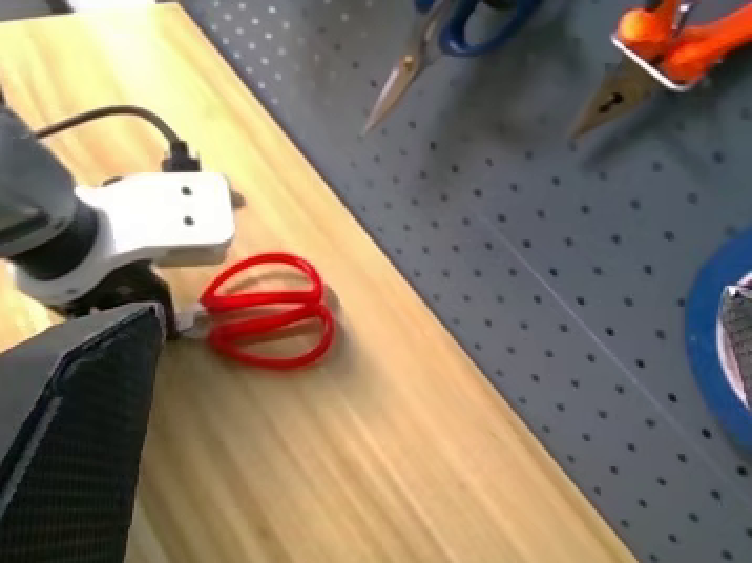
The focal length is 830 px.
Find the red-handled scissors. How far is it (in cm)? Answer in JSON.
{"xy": [230, 316], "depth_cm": 55.5}
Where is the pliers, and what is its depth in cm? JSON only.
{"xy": [664, 53], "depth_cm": 34.0}
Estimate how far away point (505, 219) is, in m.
0.501
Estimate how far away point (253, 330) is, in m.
0.544
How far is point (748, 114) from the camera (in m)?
0.339
